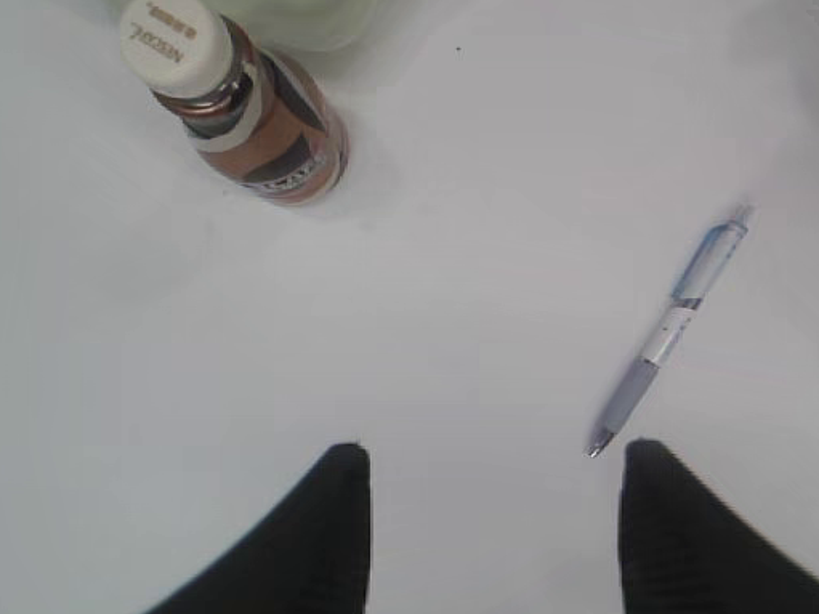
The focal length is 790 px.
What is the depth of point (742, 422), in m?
0.401
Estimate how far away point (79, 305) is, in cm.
40.9
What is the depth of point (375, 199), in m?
0.410
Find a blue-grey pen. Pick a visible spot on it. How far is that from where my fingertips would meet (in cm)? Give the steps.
Where the fingertips would meet: pixel (495, 499), depth ~ 12.0 cm
Blue-grey pen: pixel (726, 236), depth ~ 39.7 cm
Ahead = object depth - fingertip depth = 39.7 - 12.0 = 27.7 cm
Right of the fingertips ~ 12.1 cm
Down from the fingertips ~ -6.0 cm
Straight-line distance = sqrt(ahead**2 + right**2 + down**2) = sqrt(27.7**2 + 12.1**2 + (-6.0)**2) = 30.8 cm
